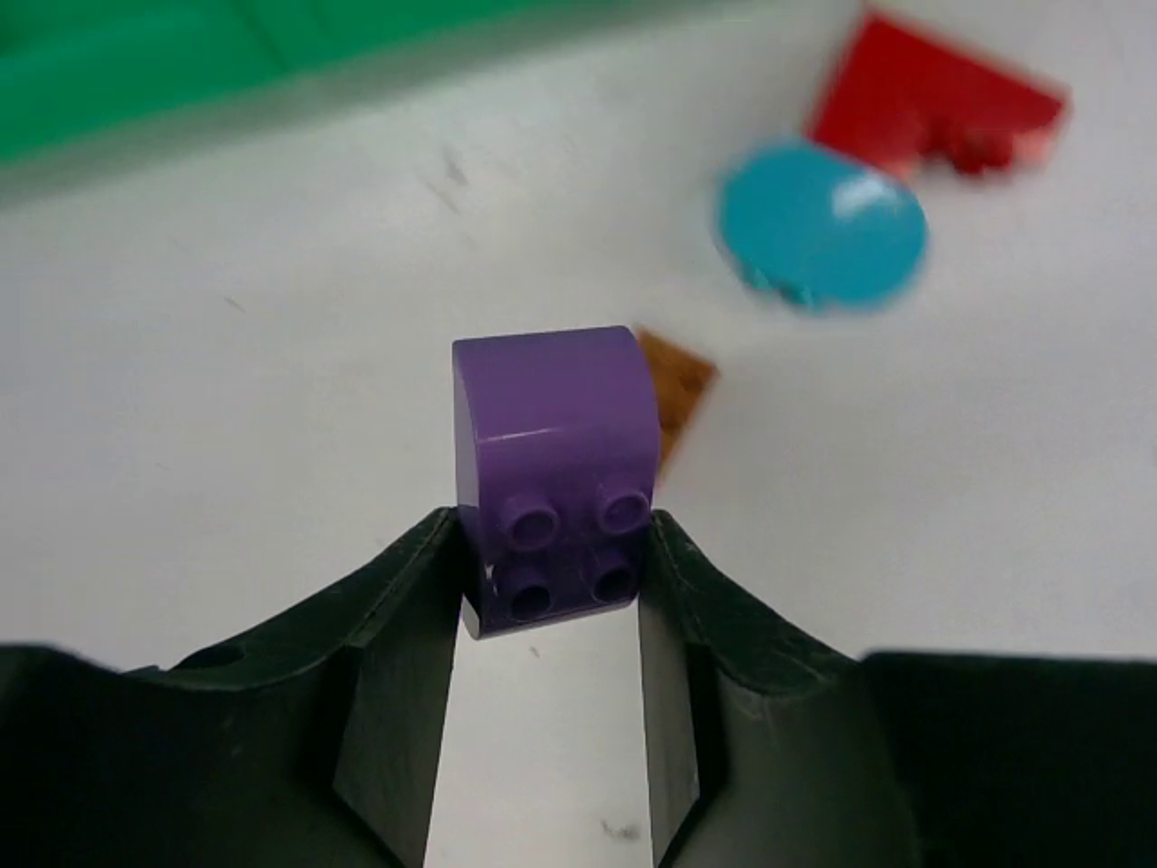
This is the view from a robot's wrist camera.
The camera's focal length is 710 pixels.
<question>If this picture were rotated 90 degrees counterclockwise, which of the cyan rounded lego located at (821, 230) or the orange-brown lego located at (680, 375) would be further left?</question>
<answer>the cyan rounded lego</answer>
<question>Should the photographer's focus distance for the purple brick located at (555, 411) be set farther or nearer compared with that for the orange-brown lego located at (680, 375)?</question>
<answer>nearer</answer>
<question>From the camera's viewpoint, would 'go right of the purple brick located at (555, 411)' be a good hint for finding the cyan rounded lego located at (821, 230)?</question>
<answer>yes</answer>
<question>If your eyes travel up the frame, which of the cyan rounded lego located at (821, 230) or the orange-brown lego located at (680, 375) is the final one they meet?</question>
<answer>the cyan rounded lego</answer>
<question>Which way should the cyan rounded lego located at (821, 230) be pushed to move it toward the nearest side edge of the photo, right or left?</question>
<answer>right</answer>
